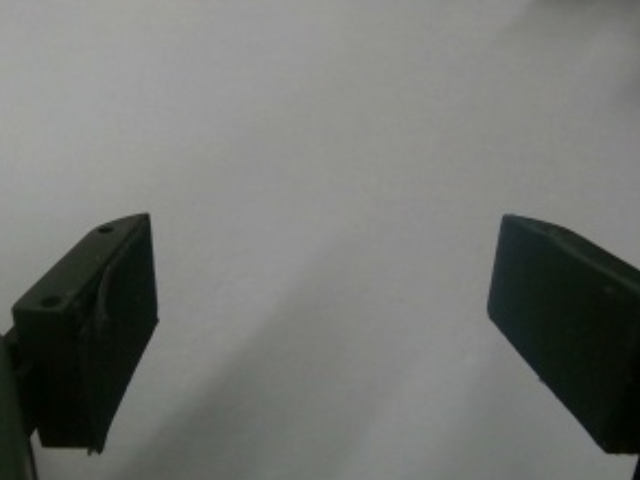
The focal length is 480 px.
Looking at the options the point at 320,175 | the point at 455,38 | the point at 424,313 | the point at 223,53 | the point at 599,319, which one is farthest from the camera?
the point at 455,38

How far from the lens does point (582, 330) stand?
0.269ft

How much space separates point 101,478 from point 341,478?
0.067 meters

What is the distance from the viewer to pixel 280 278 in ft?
0.543

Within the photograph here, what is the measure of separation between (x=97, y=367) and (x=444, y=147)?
0.177 m

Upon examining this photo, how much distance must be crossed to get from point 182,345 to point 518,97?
7.74 inches

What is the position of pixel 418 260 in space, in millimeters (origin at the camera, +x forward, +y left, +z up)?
(178, -35, -8)

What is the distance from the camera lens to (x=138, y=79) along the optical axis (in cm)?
20.8

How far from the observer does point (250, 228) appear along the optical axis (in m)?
0.175

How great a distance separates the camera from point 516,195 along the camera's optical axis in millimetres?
203

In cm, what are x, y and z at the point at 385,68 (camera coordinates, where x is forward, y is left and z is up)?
(23.7, -3.2, 8.5)

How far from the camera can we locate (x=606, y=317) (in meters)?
0.077

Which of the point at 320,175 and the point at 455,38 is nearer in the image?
the point at 320,175

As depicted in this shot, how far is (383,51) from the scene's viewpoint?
0.246m

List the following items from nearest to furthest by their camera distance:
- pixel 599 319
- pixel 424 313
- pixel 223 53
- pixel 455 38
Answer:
pixel 599 319, pixel 424 313, pixel 223 53, pixel 455 38

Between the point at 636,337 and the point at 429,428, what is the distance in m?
0.086

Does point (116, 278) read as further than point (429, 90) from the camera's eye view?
No

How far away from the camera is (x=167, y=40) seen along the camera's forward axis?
0.742ft

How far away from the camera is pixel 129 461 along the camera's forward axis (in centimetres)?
12.8

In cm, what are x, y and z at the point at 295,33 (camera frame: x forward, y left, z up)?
(24.3, 1.3, 10.6)

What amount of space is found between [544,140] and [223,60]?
15.3 centimetres

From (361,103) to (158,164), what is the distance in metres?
0.097

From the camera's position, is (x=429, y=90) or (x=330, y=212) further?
(x=429, y=90)
